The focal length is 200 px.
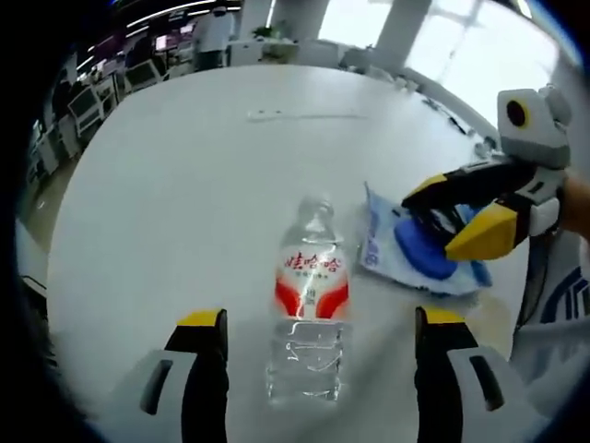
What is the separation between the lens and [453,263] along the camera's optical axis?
0.668 ft

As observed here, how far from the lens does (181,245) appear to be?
161 millimetres

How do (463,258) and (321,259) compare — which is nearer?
(463,258)

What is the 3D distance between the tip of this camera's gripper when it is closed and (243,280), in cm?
6.8

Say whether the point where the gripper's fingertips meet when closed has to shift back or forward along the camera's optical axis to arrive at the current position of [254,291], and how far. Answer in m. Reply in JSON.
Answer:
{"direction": "forward", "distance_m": 0.032}

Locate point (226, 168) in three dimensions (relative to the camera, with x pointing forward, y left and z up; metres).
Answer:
(0.227, 0.113, 0.076)

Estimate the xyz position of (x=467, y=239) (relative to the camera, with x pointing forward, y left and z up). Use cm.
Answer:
(7.6, -7.8, -0.6)

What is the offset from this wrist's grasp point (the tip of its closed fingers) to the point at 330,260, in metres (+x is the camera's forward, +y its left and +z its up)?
(0.001, -0.014, 0.029)

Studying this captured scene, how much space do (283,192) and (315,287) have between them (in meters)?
0.14

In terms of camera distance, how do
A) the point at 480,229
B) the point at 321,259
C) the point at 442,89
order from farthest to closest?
the point at 442,89
the point at 321,259
the point at 480,229

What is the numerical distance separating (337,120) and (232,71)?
0.53 m

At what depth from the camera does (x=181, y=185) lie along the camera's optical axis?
19.9 cm

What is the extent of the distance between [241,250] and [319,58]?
2.16m

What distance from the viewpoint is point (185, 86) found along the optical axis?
401 mm

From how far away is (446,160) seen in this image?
0.41 m

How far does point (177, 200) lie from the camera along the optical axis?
0.19 m

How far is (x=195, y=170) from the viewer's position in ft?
0.71

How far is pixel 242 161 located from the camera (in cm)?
24.0

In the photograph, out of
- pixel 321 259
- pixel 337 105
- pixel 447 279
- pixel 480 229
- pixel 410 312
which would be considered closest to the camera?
pixel 480 229

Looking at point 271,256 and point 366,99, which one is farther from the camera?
point 366,99

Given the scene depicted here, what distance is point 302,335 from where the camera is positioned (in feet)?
0.32

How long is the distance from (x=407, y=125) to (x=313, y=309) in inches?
22.38

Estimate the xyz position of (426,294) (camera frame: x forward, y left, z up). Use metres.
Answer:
(0.185, -0.128, -0.076)

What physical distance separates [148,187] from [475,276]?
1.516ft

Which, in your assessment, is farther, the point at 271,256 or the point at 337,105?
the point at 337,105

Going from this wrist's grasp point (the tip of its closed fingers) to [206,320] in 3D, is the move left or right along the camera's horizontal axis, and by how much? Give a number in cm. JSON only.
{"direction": "left", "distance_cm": 5.4}

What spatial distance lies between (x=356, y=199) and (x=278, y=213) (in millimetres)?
100
